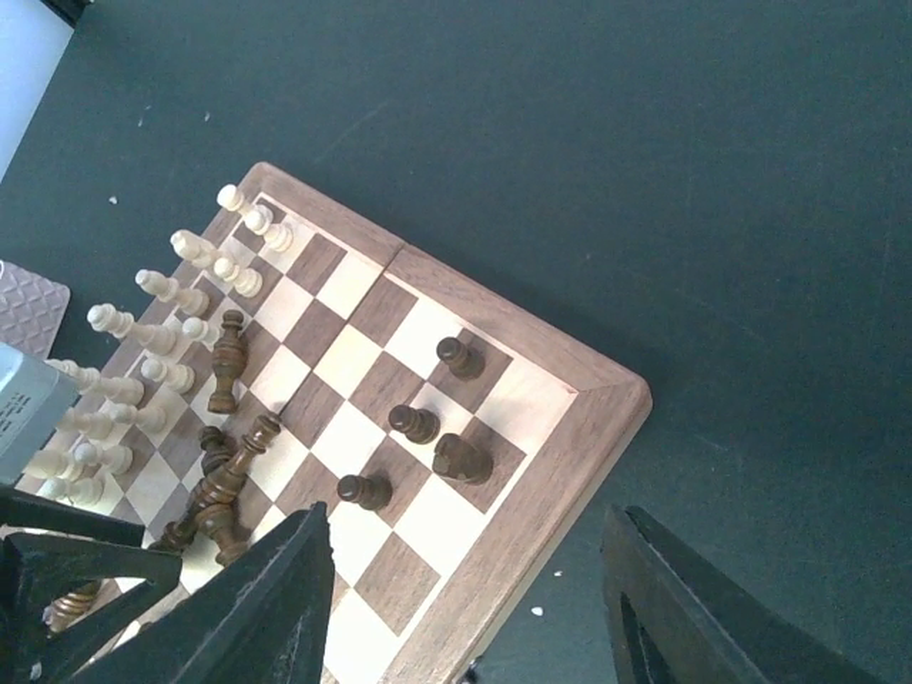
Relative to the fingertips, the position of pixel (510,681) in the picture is lower.
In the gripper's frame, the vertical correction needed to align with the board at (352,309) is 4.0 centimetres down.
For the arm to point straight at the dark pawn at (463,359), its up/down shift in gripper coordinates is 3.8 centimetres down.
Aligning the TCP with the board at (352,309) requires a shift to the left.
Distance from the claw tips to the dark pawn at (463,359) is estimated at 14.4 centimetres.
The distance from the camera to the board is 29.1 centimetres.
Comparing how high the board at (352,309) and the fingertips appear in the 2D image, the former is higher.
